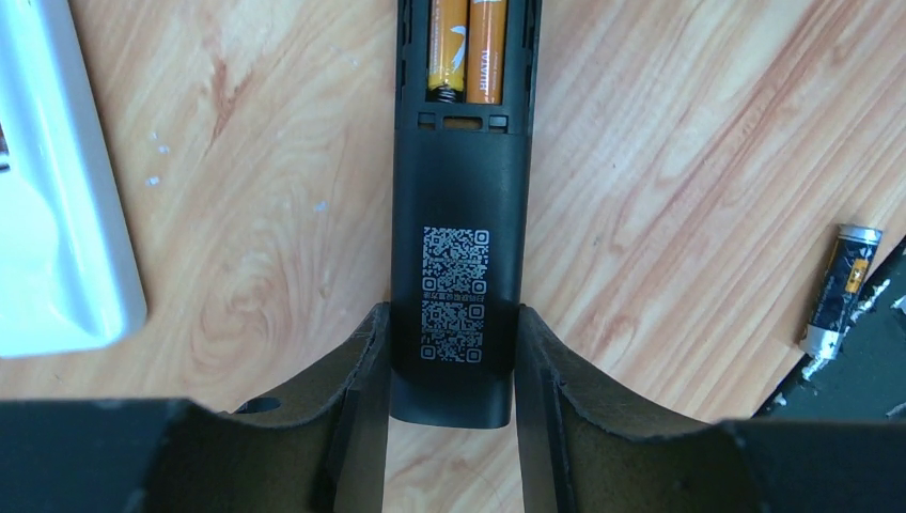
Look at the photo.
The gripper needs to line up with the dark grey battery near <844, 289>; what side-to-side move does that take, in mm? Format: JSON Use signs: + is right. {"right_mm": 119}
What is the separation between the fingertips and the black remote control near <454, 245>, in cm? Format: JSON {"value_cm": 2.7}
